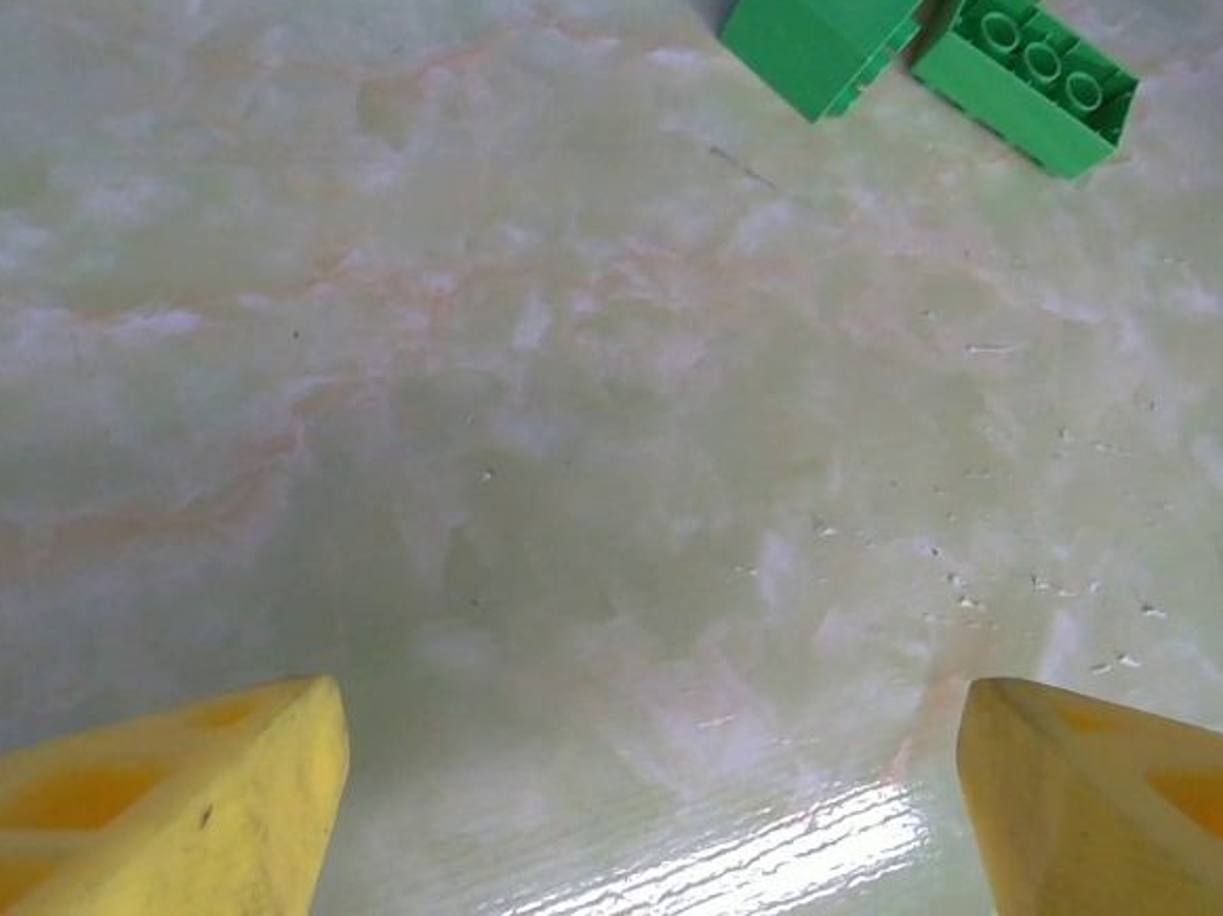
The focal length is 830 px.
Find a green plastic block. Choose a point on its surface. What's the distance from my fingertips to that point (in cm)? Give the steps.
Where the fingertips would meet: at (651, 668), depth: about 9.5 cm
Green plastic block: at (994, 53), depth: about 24.6 cm
Forward = object depth - fingertip depth = 24.6 - 9.5 = 15.1 cm
Right of the fingertips: about 10.4 cm
Down from the fingertips: about -13.6 cm
Distance = sqrt(forward^2 + right^2 + down^2) = sqrt(15.1^2 + 10.4^2 + (-13.6)^2) = 22.8 cm
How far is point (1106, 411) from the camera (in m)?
0.251
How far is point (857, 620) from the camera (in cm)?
21.1
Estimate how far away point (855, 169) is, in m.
0.245
